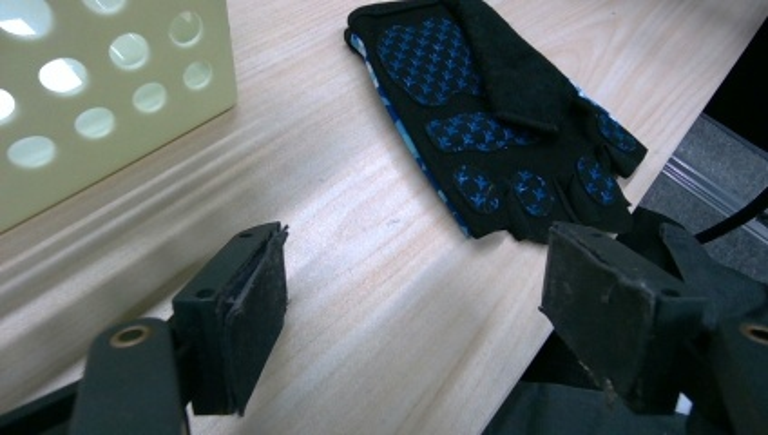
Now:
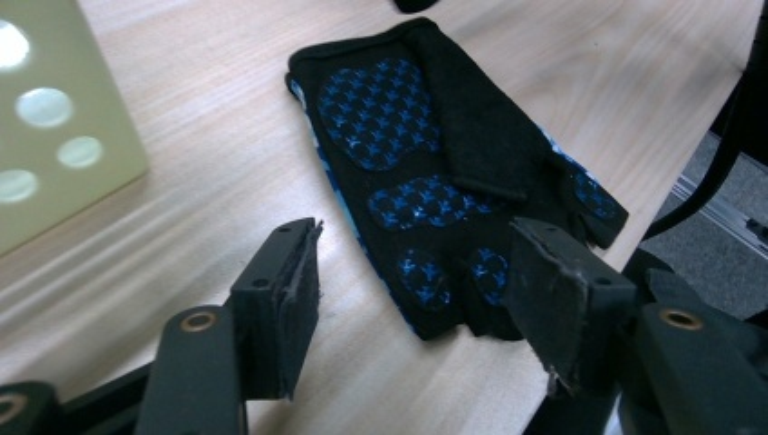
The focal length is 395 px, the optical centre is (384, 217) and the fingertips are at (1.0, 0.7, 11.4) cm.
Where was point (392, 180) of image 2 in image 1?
[443, 114]
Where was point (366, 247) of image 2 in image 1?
[426, 164]
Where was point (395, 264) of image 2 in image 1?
[451, 176]
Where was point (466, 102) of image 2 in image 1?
[502, 53]
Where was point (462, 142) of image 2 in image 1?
[502, 83]
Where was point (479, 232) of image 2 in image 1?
[518, 159]
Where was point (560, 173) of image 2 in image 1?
[586, 113]
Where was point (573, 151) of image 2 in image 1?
[596, 99]
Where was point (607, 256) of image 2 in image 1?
[629, 186]
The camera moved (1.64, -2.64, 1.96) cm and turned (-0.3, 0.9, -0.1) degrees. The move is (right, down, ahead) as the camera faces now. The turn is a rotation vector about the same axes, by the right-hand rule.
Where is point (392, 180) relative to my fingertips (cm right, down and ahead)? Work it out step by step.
Match in image 1: (443, 114)
Lens distortion: small
With the camera's turn undone = (443, 114) rotated by (0.3, -0.9, 0.1) degrees = (437, 112)
Shift in y = 112 - 180 = -68 px
Pixels from centre = 112 - 217 = -105 px
Depth = (focal length · move down - pixels from centre · move ahead) / shift = (395 · (-2.64) - (-105) · 1.96) / (-68) = (-1042.8 - (-205.8)) / (-68) = -837 / (-68) = 12.3 cm
Right of the camera = (x - centre x) · depth / focal length = (392 - 384) · 12.3 / 395 = 0.2 cm
Down from the camera = (y - centre y) · depth / focal length = (180 - 217) · 12.3 / 395 = -1.2 cm
From the fingertips = (right, down, depth) - fingertips = (0.2, -1.2, 12.3) - (1.0, 0.7, 11.4) = (-0.8, -1.9, 0.9) cm
Between the fingers? maybe
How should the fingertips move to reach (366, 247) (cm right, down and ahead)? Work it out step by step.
Match in image 1: (426, 164)
Lens distortion: small
With the camera's turn undone = (426, 164) rotated by (0.3, -0.9, 0.1) degrees = (420, 162)
Shift in y = 162 - 247 = -85 px
Pixels from centre = 162 - 217 = -55 px
Depth = (focal length · move down - pixels from centre · move ahead) / shift = (395 · (-2.64) - (-55) · 1.96) / (-85) = (-1042.8 - (-107.8)) / (-85) = -935 / (-85) = 11.0 cm
Right of the camera = (x - centre x) · depth / focal length = (366 - 384) · 11.0 / 395 = -0.5 cm
Down from the camera = (y - centre y) · depth / focal length = (247 - 217) · 11.0 / 395 = 0.8 cm
From the fingertips = (right, down, depth) - fingertips = (-0.5, 0.8, 11.0) - (1.0, 0.7, 11.4) = (-1.5, 0.1, -0.4) cm
Between the fingers? yes
